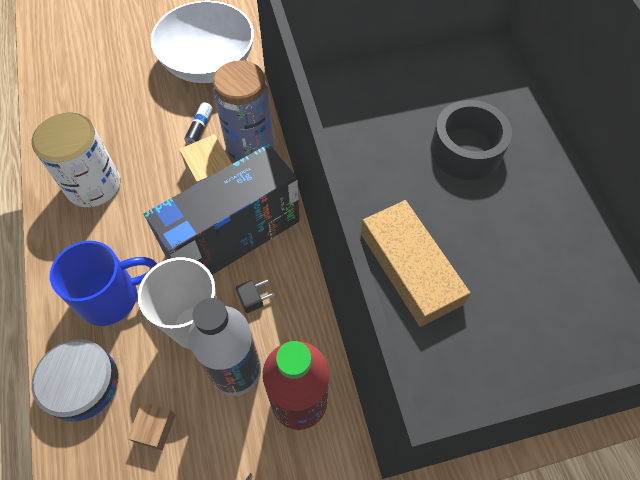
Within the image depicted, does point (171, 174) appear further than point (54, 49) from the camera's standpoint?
No

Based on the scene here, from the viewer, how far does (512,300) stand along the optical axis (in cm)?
70.2

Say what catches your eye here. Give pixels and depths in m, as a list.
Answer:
- bowl (201,39): 0.902 m
- plug (251,295): 0.684 m

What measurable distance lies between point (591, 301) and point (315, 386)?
38.2 centimetres

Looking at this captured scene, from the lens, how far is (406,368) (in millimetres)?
662

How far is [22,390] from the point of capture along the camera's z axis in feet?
4.374

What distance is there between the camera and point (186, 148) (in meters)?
0.761

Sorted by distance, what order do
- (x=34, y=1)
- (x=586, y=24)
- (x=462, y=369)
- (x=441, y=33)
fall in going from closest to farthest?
(x=462, y=369) < (x=586, y=24) < (x=441, y=33) < (x=34, y=1)

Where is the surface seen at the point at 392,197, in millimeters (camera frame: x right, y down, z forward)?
(97, -57, 771)

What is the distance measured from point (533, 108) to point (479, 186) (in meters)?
0.168

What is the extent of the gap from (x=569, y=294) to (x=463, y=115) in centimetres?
27.8

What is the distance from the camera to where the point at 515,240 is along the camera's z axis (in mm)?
741

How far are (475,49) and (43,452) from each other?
2.643ft

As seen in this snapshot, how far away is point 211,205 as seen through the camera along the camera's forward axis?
64.6cm

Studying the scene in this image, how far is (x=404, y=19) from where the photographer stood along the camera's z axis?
2.788 feet

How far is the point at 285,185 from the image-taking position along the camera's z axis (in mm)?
664

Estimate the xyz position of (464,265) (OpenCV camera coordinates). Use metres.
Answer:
(0.182, 0.032, 0.724)

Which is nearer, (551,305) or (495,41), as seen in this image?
(551,305)
